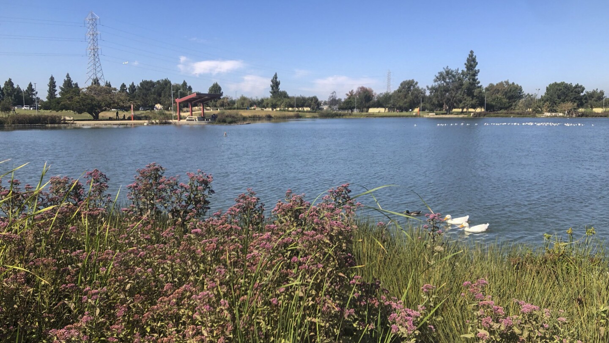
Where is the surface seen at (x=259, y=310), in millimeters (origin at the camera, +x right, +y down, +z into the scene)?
(-246, 765, 2164)

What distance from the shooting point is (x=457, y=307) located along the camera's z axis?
3.07m

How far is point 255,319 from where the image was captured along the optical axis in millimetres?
2006

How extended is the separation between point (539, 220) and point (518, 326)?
29.4 feet

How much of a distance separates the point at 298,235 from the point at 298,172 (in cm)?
1505

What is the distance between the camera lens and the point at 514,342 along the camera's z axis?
2.25 m

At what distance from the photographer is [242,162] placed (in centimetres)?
2080

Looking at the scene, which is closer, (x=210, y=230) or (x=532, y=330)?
(x=532, y=330)

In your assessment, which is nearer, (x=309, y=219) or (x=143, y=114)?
(x=309, y=219)

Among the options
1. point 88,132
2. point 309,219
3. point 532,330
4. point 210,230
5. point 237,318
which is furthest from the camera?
point 88,132

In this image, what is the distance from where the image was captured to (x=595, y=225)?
31.1ft

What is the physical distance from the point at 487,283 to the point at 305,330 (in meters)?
1.47

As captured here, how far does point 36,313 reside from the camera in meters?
2.45

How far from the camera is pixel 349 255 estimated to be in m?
2.54

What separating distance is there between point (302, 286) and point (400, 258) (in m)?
2.11

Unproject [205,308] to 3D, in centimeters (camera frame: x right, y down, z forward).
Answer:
(-49, 68, 194)

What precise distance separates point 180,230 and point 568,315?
13.2 ft

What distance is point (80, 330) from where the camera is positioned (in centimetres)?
206

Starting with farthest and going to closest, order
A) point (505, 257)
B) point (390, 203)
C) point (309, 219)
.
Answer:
1. point (390, 203)
2. point (505, 257)
3. point (309, 219)

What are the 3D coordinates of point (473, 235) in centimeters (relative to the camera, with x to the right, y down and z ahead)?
(374, 141, 868)

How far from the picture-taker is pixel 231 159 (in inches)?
886

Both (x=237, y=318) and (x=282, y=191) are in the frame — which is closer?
(x=237, y=318)

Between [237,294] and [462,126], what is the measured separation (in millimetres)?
68451
